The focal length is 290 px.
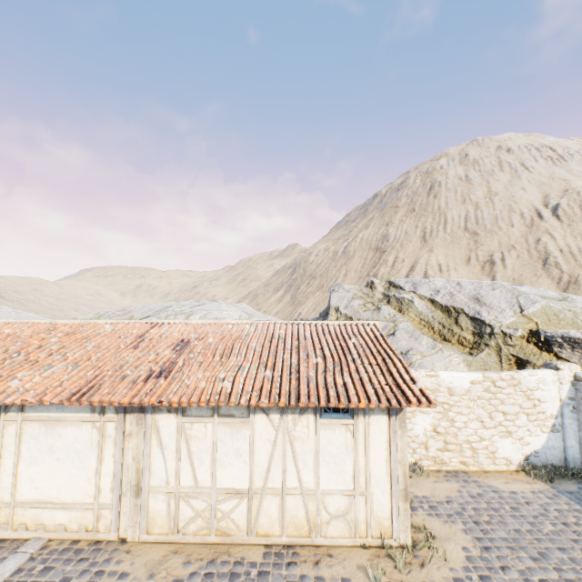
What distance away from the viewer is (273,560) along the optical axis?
5605 millimetres

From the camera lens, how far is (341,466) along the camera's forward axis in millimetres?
6148

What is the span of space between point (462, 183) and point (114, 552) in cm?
6509

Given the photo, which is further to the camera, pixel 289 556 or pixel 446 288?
pixel 446 288

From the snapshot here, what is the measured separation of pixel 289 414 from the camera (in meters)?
6.27

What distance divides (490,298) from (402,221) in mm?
42675

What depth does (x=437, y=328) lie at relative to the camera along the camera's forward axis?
14039 millimetres

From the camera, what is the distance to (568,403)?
29.8 ft

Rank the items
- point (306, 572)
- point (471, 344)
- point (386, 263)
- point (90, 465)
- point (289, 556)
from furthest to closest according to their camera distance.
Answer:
point (386, 263) → point (471, 344) → point (90, 465) → point (289, 556) → point (306, 572)

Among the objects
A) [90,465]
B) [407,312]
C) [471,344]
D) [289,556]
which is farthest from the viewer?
[407,312]

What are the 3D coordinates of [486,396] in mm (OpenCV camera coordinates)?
(6206, 3341, 9258)

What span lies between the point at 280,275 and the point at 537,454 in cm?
6215

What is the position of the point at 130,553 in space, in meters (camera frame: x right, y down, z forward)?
(-3.18, 5.20, 5.77)

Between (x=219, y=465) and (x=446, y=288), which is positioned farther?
(x=446, y=288)

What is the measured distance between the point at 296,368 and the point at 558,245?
39919 millimetres

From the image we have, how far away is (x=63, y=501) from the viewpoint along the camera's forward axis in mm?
6207

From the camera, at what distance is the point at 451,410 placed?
30.3 feet

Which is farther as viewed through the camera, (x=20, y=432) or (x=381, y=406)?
(x=20, y=432)

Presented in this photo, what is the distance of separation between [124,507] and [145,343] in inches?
144

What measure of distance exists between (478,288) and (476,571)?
41.1 ft

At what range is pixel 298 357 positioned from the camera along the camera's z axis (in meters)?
7.12

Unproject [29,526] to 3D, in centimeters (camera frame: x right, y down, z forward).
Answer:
(-555, 499, 617)

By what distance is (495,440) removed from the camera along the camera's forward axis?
29.9 feet
